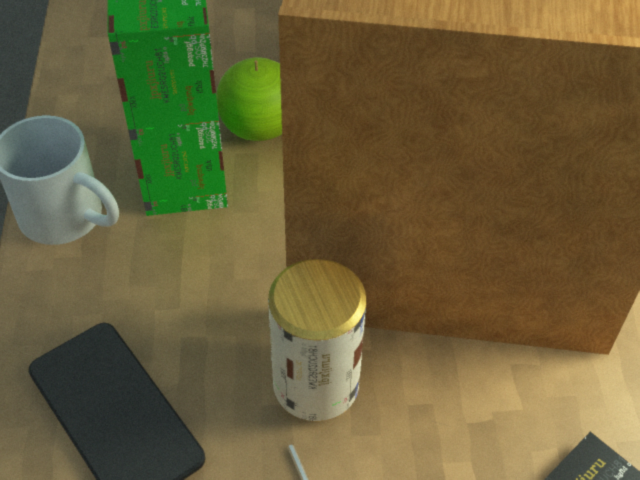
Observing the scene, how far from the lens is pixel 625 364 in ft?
2.399

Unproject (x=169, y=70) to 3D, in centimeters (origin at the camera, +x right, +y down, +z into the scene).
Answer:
(-11.3, -12.7, 69.6)

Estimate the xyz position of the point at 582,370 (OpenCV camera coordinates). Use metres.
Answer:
(0.206, 0.102, 0.727)

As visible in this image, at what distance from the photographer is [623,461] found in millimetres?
661

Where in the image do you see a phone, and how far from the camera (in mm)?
(115,410), 693 mm

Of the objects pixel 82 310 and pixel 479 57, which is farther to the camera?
pixel 82 310

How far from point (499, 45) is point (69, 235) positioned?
43.5 centimetres

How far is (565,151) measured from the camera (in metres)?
0.570

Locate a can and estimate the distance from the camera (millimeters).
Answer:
[316, 338], 604 millimeters

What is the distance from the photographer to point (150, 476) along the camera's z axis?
0.661 m

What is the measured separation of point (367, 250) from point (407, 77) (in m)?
0.168

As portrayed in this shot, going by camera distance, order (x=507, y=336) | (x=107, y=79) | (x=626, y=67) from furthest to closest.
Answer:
(x=107, y=79) > (x=507, y=336) > (x=626, y=67)

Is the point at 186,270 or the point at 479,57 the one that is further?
the point at 186,270

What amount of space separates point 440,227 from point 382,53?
157 millimetres

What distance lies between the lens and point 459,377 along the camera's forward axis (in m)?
0.723

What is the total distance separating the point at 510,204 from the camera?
0.614 metres

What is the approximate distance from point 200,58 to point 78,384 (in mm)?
264

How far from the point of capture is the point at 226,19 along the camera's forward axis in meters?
0.992

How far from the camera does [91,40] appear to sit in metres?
0.969
